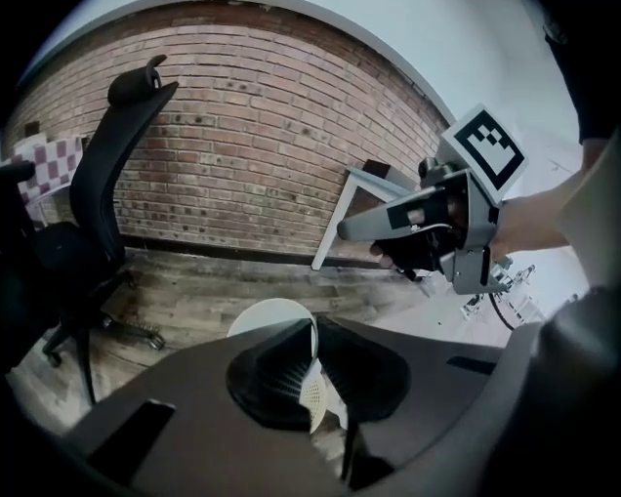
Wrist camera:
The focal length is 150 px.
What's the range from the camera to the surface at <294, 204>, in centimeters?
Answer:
Estimated at 82.8 centimeters.
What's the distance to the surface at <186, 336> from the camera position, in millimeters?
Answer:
I'd estimate 475 millimeters.
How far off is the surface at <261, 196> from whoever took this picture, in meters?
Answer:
The camera is 0.751 meters from the surface at <261, 196>.
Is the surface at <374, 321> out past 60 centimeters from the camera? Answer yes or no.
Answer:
Yes
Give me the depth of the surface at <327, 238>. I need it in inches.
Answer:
38.9 inches or so.
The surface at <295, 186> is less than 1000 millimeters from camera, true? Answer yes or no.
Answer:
Yes
